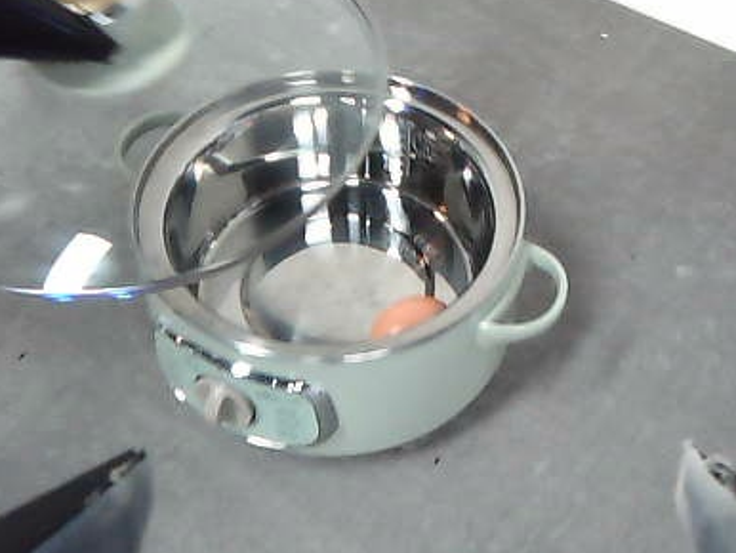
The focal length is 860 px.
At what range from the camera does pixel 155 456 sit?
57.0 centimetres

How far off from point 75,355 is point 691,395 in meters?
0.43

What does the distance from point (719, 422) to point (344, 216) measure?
11.74 inches

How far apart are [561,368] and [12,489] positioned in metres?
0.37

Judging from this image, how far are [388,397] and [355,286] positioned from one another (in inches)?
5.69

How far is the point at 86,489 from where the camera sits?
11.2cm

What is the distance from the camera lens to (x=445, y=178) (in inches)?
22.16

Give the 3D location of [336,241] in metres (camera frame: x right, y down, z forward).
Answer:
(-0.023, -0.026, 0.634)

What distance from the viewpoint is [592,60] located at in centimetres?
79.3

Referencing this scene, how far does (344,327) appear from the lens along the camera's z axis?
59.9cm

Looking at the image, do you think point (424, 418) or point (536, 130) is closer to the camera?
point (424, 418)

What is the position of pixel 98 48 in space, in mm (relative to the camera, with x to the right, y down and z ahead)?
(-120, -102, 400)

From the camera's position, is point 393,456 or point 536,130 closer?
point 393,456

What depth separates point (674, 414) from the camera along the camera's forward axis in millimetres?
577

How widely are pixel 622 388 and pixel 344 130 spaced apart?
261mm

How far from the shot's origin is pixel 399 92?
548mm

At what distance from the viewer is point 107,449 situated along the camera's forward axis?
22.60 inches

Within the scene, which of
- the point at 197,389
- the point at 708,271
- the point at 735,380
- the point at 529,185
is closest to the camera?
the point at 197,389

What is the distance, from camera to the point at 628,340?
2.011 feet

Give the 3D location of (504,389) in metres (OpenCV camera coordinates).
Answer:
(0.095, 0.079, 0.592)

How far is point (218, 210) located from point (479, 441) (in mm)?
231

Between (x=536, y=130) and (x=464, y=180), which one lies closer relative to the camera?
(x=464, y=180)

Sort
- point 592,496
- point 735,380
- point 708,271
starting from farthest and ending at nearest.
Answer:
point 708,271 > point 735,380 > point 592,496
